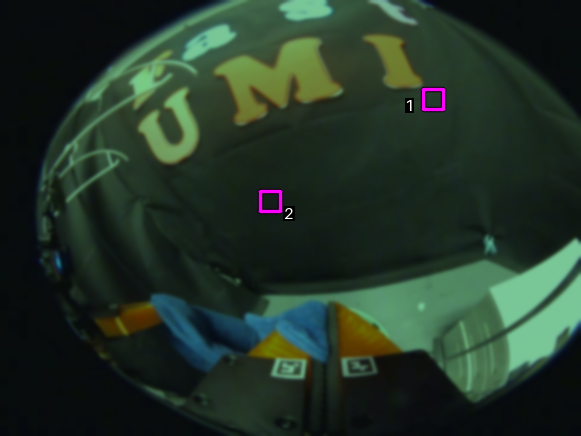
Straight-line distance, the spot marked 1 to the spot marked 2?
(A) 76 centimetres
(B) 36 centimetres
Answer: (A) 76 centimetres
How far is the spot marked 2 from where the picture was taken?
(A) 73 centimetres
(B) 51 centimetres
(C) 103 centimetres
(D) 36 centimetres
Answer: (A) 73 centimetres
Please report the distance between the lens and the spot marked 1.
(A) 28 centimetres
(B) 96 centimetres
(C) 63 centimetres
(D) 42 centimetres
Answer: (D) 42 centimetres
